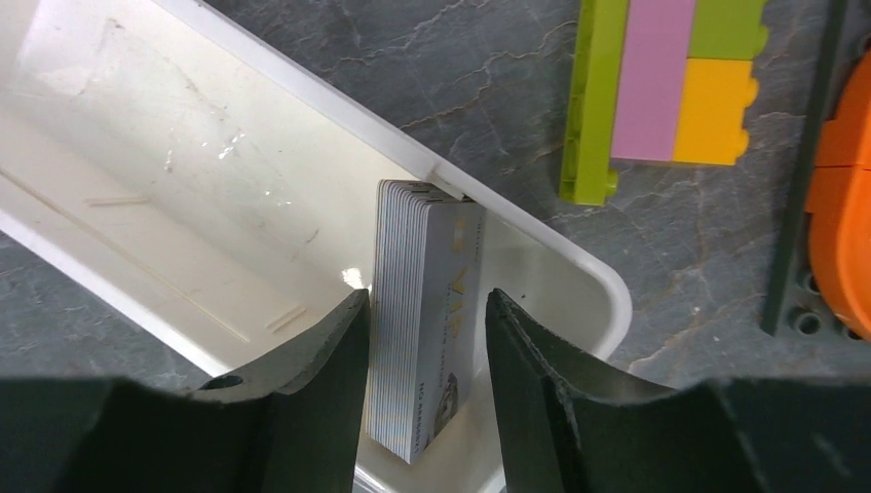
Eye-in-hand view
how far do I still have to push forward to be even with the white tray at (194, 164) 6.9 cm
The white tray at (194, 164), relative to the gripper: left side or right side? left
